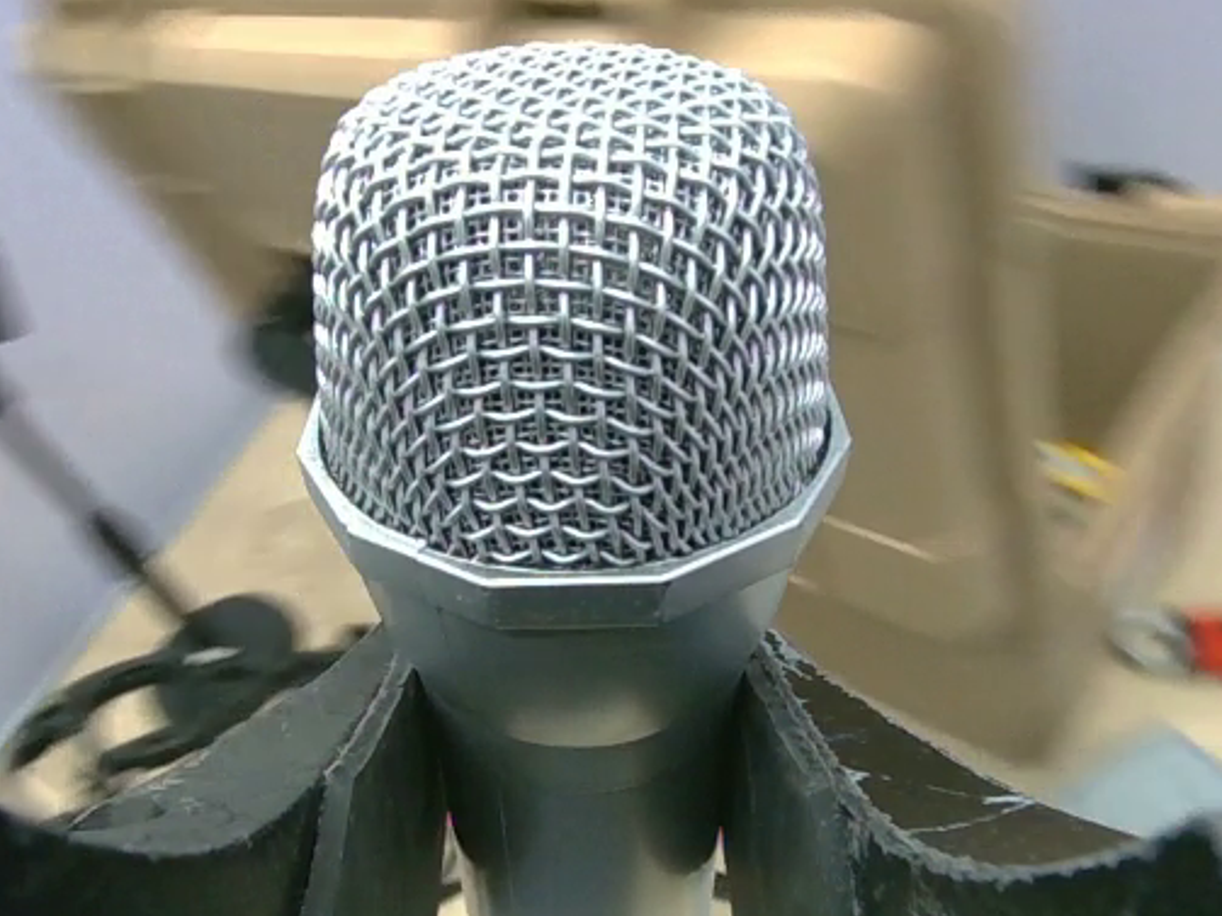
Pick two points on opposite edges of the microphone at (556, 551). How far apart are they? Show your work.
Actual span: about 3.9 cm
Edge pixels: (346, 551), (800, 551)
Span in pixels = 800 - 346 = 454 px
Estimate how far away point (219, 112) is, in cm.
36.5
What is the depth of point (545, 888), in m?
0.12
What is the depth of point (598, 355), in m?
0.08
